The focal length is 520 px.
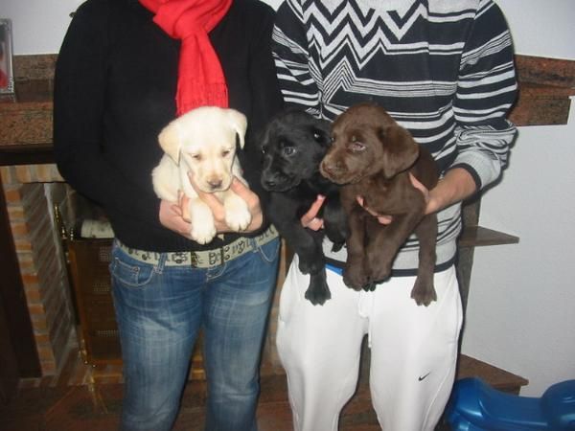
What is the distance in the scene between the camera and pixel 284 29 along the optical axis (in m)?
1.27

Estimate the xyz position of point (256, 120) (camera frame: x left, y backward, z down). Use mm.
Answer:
(81, -1355, -248)

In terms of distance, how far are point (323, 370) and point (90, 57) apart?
975 mm

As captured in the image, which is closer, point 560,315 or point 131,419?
point 131,419

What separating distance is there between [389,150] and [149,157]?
591mm

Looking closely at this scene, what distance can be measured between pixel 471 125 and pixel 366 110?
1.07 feet

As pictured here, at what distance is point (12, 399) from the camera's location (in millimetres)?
2494

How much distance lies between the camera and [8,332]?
245 cm

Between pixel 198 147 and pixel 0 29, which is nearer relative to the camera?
pixel 198 147

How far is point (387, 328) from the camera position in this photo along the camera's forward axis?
1.35 m

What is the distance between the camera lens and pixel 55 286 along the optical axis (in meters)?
2.67

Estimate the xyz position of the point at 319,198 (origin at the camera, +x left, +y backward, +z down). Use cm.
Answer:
(-9, -142, -5)

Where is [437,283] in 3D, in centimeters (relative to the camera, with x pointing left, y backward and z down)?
(-39, -136, 18)

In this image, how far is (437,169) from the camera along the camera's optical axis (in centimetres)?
133

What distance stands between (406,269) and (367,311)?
0.50 ft

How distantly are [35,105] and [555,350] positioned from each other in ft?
7.70

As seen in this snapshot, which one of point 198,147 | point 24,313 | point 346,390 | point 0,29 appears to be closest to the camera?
point 198,147

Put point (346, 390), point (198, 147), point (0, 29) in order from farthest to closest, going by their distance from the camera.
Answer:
point (0, 29) > point (346, 390) > point (198, 147)

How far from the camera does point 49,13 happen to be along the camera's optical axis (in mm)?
2131

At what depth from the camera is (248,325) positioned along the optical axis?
4.87 feet

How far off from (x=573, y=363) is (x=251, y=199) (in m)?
1.84

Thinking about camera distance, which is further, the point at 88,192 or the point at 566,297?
the point at 566,297

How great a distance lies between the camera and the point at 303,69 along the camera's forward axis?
1.31 meters
